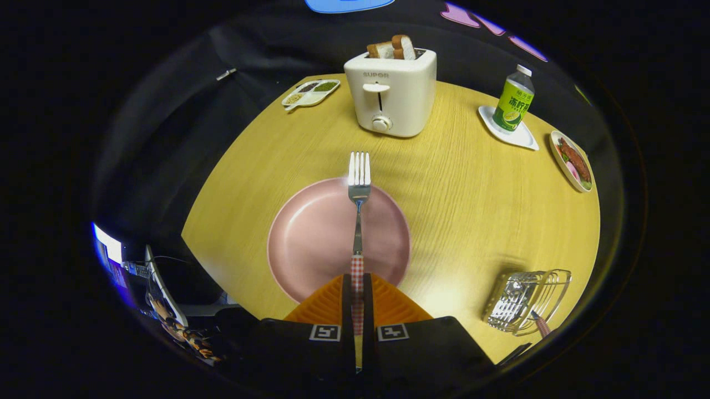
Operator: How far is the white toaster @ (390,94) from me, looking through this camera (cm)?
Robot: 21.3 centimeters.
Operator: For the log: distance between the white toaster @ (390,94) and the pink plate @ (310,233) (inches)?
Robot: 10.2 inches.
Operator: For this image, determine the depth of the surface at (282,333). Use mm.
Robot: 55 millimeters.
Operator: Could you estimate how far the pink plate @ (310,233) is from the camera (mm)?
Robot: 251 millimeters.
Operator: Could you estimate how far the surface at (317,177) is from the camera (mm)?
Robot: 300 millimeters.
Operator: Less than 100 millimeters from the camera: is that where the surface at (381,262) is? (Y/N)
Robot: N.
